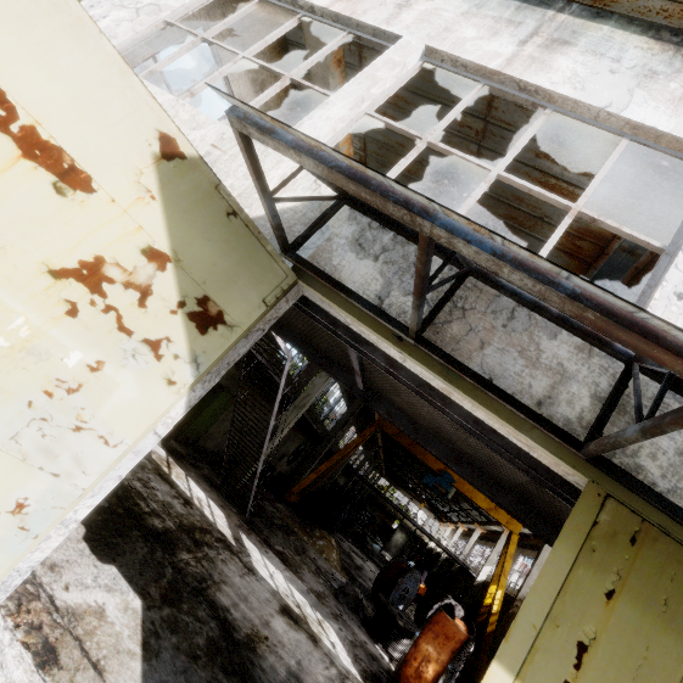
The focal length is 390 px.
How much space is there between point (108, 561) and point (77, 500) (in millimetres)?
3387

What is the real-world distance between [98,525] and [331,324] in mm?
5180

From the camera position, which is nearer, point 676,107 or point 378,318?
point 378,318

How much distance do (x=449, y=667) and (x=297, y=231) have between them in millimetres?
9418

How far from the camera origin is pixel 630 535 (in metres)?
2.50

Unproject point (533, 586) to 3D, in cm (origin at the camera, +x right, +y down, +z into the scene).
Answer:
(122, 153, 246)

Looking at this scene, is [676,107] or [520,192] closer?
[676,107]

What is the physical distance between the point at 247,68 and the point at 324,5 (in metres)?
3.97

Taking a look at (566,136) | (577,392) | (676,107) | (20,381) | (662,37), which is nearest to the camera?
(20,381)

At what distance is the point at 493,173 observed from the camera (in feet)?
13.5

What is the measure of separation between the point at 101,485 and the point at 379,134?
369 inches

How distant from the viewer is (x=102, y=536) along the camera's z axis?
19.9 feet

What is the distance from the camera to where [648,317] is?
1441mm

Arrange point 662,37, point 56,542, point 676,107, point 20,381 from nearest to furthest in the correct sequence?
point 20,381, point 56,542, point 676,107, point 662,37

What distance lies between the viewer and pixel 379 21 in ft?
17.3

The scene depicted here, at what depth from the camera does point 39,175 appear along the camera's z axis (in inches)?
96.3

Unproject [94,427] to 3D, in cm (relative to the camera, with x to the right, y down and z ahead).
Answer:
(-178, 61, 295)

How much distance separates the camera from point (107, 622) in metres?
4.68

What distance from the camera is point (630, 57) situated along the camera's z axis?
4.42 meters

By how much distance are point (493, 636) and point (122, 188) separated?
2379 centimetres

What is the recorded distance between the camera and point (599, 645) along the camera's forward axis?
2.31m

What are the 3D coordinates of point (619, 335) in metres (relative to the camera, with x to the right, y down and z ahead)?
(1.18, -0.03, 1.59)
